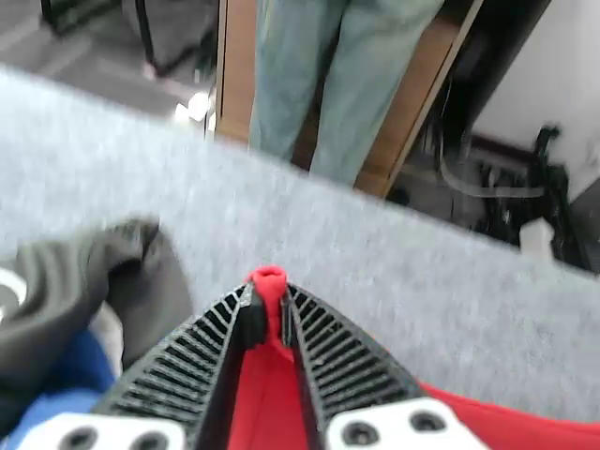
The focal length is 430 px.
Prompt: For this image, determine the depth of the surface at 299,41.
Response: The camera is 0.793 meters from the surface at 299,41.

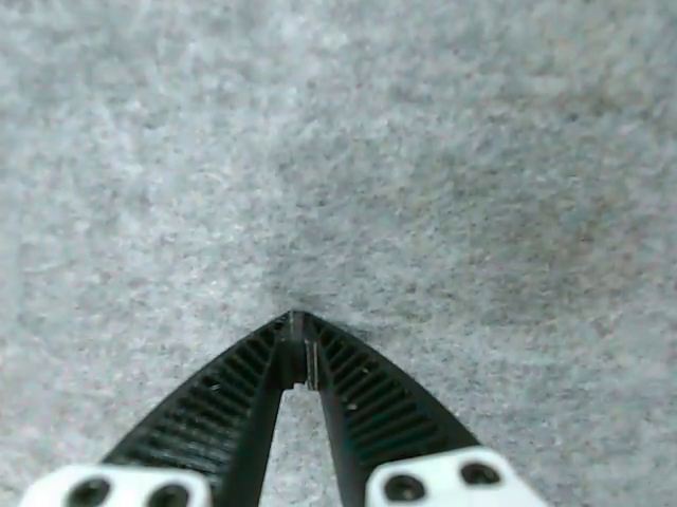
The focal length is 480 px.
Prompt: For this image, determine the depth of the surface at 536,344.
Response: The camera is 0.121 meters from the surface at 536,344.

